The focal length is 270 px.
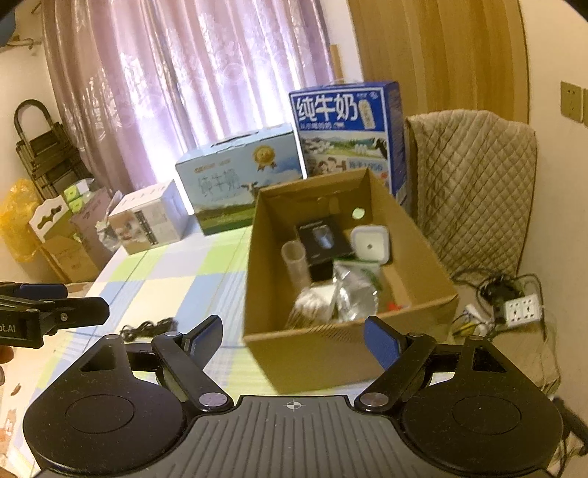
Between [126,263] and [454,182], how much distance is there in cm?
88.7

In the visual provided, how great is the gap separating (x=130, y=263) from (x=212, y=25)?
1.282m

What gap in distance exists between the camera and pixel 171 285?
1.797 ft

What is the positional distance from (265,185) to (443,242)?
50.0cm

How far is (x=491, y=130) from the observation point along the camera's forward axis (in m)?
0.512

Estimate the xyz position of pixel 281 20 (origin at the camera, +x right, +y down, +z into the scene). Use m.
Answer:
(-0.058, -1.171, 1.003)

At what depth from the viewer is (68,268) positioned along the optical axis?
110.5cm

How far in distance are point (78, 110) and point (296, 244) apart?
1.984 metres

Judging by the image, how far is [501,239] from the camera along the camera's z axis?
654 millimetres

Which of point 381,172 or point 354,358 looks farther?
point 381,172

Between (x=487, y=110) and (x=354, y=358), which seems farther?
(x=487, y=110)

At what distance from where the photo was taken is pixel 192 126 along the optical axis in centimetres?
138.5

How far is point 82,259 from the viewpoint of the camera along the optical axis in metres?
1.080

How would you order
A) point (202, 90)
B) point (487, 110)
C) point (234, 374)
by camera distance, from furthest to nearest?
point (202, 90), point (487, 110), point (234, 374)

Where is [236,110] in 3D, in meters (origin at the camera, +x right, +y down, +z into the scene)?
(-0.309, -0.795, 1.346)

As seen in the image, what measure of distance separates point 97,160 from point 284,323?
194.8 centimetres

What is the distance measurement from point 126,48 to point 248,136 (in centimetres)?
136.4

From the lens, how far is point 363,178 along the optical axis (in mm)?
493

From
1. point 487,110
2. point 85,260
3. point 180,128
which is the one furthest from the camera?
point 180,128

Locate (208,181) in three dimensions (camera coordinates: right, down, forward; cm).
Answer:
(-19.0, -16.4, 58.2)

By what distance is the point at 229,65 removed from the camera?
118.5 centimetres

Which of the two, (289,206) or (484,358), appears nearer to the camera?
(484,358)

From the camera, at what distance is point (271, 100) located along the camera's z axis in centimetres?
130.7
